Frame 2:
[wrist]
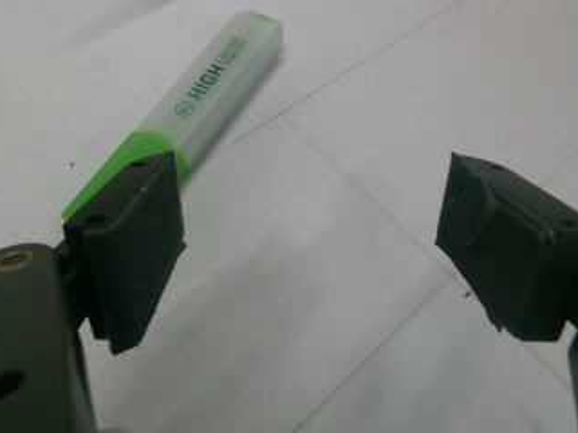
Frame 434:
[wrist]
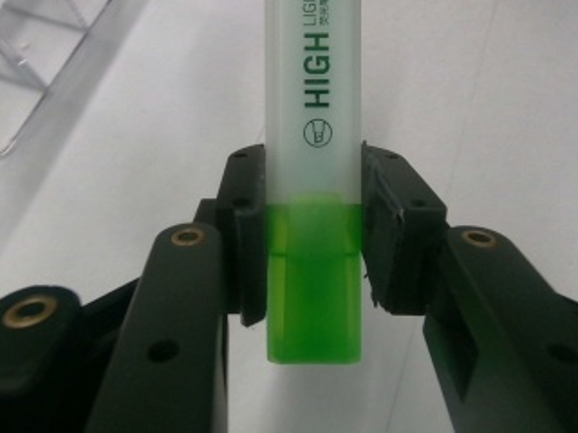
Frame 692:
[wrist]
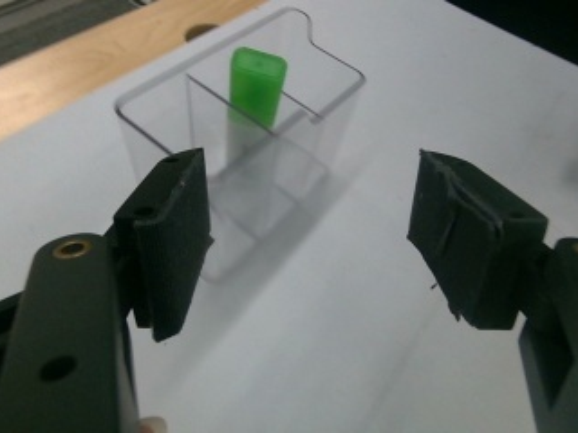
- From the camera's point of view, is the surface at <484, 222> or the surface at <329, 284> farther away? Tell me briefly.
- The surface at <329, 284> is farther.
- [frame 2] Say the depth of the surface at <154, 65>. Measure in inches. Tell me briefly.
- That's 6.9 inches.
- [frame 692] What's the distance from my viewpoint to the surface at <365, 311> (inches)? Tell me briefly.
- Somewhere near 9.4 inches.
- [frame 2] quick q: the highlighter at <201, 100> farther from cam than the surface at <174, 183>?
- yes
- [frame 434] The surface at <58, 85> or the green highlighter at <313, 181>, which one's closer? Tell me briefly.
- Going with the green highlighter at <313, 181>.
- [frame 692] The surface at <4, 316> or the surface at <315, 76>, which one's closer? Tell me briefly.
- It looks like the surface at <4, 316> is nearer.
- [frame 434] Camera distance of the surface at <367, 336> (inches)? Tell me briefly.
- The surface at <367, 336> sits about 6.3 inches away.
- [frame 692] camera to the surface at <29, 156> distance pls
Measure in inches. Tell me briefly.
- Depth: 10.6 inches.
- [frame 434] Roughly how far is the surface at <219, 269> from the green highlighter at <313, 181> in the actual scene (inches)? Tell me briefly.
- Approximately 1.2 inches.
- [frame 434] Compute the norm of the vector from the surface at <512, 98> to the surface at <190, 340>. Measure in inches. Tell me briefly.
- Roughly 8.0 inches in a straight line.
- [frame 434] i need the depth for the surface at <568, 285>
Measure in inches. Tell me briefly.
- Roughly 6.5 inches from the viewpoint.
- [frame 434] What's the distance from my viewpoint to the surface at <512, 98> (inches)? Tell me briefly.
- It's about 7.7 inches away.
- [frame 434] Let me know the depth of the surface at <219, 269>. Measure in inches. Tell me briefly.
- Looks like 2.7 inches.
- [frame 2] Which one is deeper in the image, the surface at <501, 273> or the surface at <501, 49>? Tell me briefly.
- My answer is the surface at <501, 49>.
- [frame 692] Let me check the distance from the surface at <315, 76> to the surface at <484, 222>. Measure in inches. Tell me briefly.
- Estimated: 7.4 inches.
